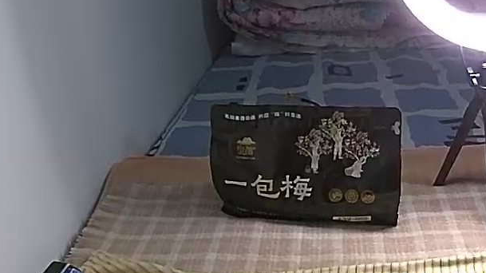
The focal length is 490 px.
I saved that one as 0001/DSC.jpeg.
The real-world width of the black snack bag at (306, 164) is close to 14.6 cm.
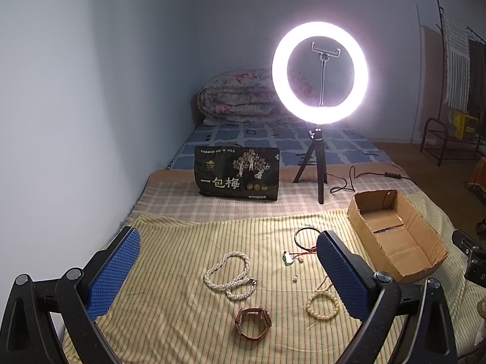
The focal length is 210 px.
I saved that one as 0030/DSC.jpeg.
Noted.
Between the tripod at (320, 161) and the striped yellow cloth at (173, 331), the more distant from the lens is the tripod.
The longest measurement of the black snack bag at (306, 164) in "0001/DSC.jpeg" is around 24.0 cm.
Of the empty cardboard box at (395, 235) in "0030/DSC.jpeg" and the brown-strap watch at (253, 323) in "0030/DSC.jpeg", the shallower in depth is the brown-strap watch.
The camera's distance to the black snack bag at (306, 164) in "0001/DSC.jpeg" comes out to 59.7 cm.
